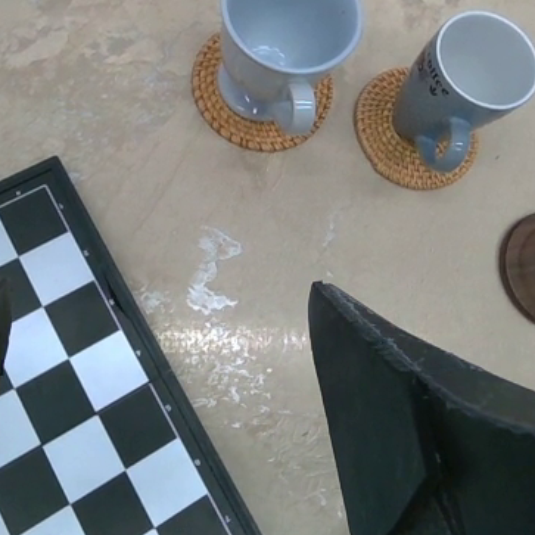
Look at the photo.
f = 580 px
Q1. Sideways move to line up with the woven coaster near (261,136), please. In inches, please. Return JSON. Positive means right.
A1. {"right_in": 2.4}

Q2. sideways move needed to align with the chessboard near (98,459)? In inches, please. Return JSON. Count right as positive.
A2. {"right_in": -1.8}

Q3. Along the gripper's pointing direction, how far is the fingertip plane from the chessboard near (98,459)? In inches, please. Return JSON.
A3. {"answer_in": 1.1}

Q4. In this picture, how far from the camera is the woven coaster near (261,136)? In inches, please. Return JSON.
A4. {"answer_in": 16.6}

